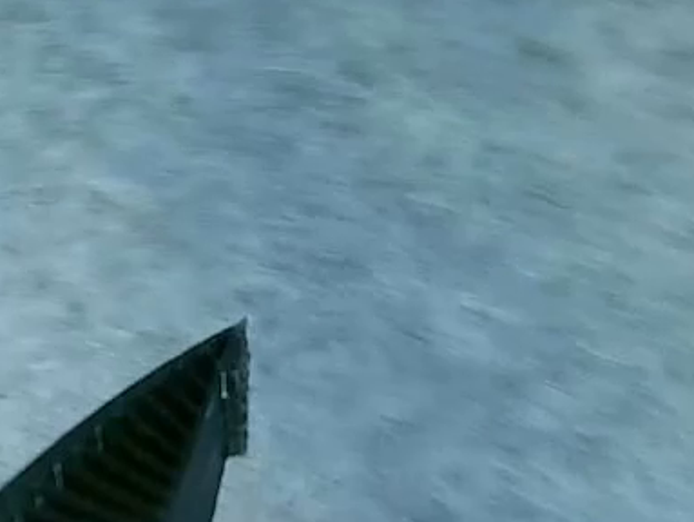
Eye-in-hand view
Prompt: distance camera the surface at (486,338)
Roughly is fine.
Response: 20 cm

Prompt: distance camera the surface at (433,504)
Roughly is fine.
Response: 20 cm

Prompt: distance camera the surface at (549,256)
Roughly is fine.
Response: 19 cm

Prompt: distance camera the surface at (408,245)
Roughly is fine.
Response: 20 cm

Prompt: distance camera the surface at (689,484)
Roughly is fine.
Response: 20 cm

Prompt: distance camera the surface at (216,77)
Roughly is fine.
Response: 20 cm

